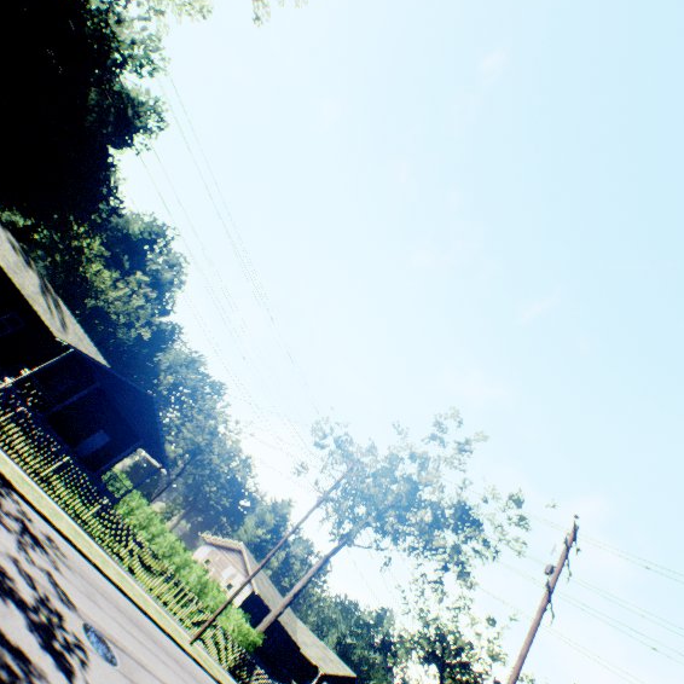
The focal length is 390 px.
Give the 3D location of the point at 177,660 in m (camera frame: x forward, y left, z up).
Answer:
(12.74, 5.57, -10.81)

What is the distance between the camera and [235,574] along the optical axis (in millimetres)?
39010

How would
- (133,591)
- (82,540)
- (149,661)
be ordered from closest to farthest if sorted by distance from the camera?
(149,661), (82,540), (133,591)

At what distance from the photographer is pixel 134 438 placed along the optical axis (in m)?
30.8

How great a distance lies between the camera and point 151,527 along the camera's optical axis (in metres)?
31.8

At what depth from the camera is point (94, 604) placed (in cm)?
954

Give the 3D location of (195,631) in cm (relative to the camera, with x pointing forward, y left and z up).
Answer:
(1917, 744, -1477)

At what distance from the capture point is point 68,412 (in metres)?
28.0

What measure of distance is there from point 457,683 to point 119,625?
158 feet

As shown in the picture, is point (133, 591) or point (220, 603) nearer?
point (133, 591)

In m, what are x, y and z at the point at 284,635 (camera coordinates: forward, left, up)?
(40.25, 6.11, -31.51)

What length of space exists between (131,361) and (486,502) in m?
61.0

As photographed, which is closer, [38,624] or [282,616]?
[38,624]

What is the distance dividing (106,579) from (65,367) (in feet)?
65.4

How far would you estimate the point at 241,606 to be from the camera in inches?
1421

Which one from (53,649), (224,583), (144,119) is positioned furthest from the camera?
(144,119)

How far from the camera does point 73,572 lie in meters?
10.0

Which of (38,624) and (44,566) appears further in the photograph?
(44,566)

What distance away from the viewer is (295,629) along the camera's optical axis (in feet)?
141

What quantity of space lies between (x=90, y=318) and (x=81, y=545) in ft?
205

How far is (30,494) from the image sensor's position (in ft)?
38.6

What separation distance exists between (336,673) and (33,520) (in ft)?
134

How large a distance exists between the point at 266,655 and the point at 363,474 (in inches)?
903
